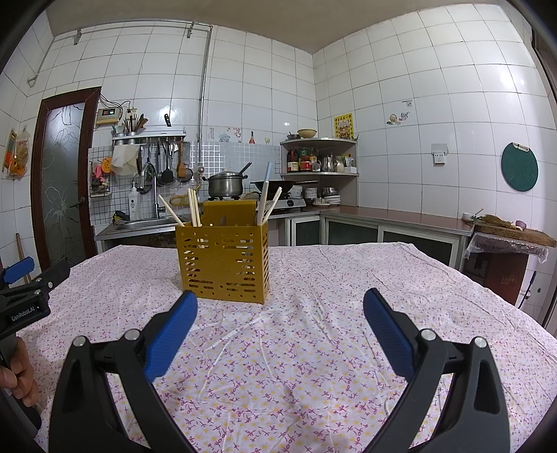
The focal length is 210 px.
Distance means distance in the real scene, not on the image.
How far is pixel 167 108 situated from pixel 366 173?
1.852 metres

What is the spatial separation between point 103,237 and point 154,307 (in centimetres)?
86.6

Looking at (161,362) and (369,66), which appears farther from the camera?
(369,66)

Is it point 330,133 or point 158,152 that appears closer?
point 158,152

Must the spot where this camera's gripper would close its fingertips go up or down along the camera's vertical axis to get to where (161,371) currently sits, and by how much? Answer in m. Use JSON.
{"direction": "down", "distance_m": 0.019}

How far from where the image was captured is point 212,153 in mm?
1662

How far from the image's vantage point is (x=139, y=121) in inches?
48.31

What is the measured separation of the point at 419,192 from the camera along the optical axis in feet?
4.745

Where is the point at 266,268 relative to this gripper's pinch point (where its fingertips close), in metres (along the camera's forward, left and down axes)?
(0.244, 0.023, 0.033)

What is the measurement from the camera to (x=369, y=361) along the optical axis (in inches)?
7.57

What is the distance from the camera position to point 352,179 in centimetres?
199.5

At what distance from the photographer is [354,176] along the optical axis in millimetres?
1976

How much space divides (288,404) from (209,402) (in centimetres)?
7.4

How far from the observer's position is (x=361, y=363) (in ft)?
0.625

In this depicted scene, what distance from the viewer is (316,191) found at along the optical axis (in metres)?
2.115

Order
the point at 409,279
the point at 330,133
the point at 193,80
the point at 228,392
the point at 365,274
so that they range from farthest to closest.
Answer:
the point at 330,133 → the point at 193,80 → the point at 365,274 → the point at 409,279 → the point at 228,392

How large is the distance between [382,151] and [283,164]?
97.4 centimetres

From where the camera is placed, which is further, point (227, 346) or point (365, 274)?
point (365, 274)

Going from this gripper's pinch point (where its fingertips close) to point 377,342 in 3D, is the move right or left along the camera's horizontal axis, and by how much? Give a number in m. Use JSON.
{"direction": "right", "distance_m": 0.122}

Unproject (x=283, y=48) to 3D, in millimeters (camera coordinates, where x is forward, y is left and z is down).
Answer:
(1851, -51, -2116)

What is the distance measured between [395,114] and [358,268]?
5.590 feet

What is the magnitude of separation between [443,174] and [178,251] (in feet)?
5.718

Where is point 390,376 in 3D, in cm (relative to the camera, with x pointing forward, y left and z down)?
(16.2, -11.6, 15.4)

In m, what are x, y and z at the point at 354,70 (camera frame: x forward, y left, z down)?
(1.681, -0.785, -1.652)

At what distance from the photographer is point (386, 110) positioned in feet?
5.051

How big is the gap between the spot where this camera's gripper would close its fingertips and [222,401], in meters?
0.138

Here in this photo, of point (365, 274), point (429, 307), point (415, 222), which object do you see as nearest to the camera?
point (429, 307)
